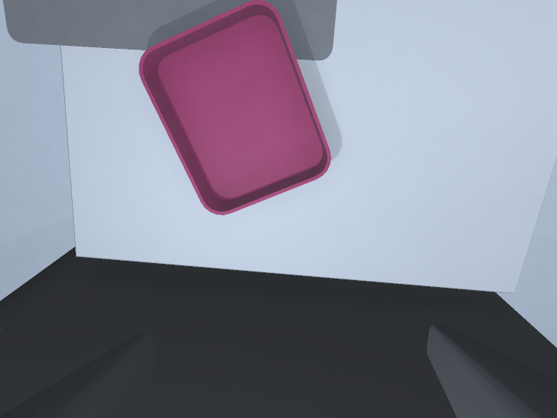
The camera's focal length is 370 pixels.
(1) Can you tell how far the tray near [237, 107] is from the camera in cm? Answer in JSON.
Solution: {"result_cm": 42.6}
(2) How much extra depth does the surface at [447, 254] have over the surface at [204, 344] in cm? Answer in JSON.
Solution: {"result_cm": 10.0}
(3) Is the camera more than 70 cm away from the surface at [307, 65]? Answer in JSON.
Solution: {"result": false}
